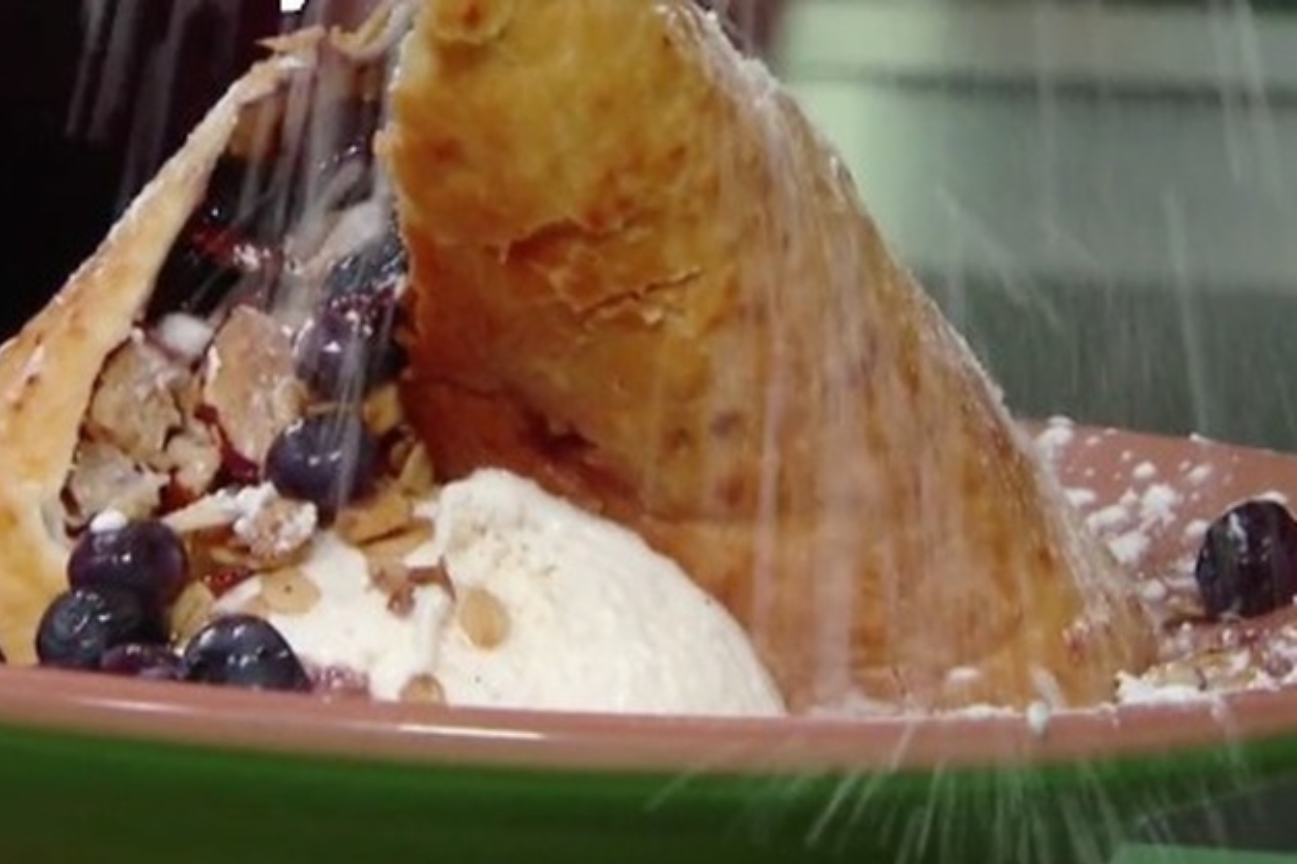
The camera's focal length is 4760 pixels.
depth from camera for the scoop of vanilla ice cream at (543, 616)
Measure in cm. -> Around 55 cm.
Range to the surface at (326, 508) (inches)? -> Roughly 22 in from the viewpoint.
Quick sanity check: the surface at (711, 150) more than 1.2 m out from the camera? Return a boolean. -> false
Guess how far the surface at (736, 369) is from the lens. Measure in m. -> Approximately 0.54 m.
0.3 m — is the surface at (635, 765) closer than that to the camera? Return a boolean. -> false
